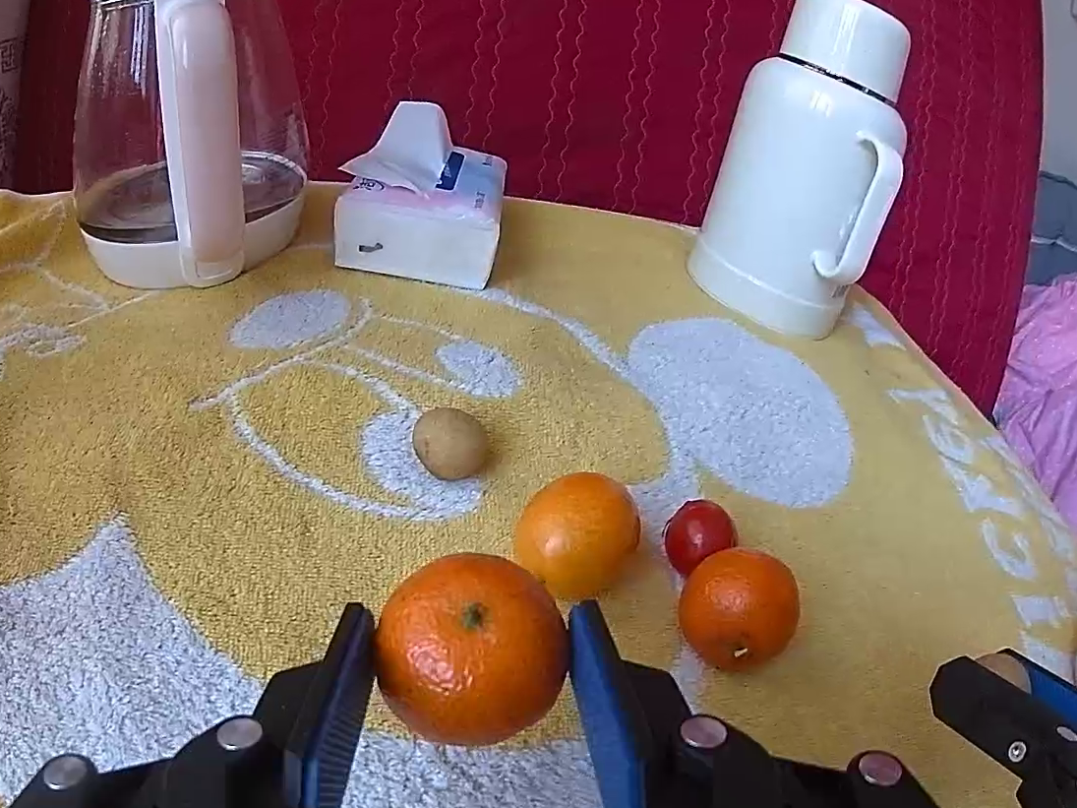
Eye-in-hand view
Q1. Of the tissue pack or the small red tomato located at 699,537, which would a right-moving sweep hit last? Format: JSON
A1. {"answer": "the small red tomato"}

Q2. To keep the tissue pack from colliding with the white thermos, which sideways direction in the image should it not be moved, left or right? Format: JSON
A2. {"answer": "right"}

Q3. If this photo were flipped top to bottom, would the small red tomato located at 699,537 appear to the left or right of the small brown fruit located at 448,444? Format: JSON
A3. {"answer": "right"}

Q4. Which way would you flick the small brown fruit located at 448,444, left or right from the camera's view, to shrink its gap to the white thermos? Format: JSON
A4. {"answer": "right"}

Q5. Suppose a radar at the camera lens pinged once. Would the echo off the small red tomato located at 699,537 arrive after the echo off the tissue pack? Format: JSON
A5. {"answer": "no"}

